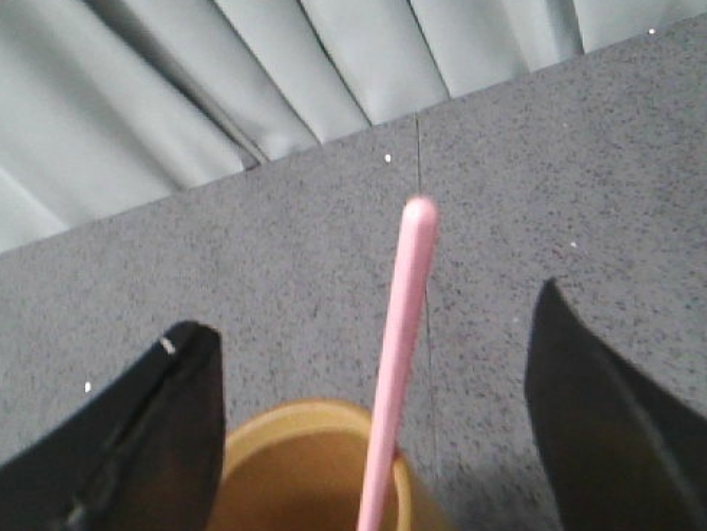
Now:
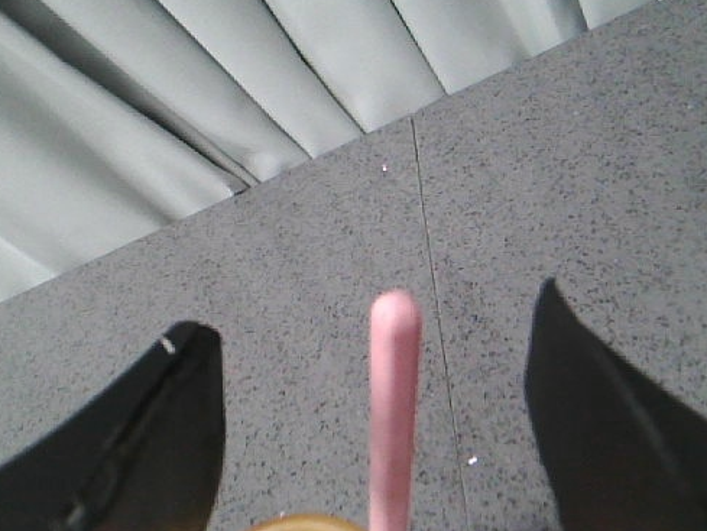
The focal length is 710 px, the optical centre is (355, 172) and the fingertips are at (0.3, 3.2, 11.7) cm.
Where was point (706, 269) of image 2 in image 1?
[662, 266]
